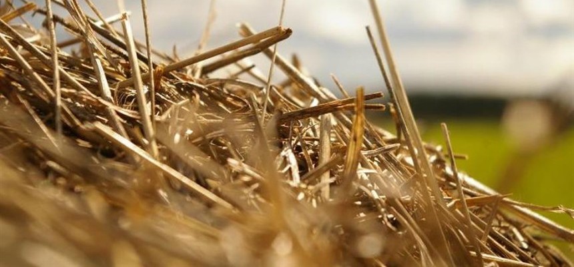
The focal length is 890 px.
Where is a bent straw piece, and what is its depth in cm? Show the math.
Position in the image: (211, 53)
Edge pixels: (115, 87), (286, 29)
Size in the image = √((286 - 115)² + (87 - 29)²) = 181 px
Real size ≈ 8.0 cm
Distance from the camera = focal length × real size / size in the image = 890 × 8.0 / 181 = 39.3 cm
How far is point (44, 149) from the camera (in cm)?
31.6
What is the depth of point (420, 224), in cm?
35.2
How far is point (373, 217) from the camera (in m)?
0.340
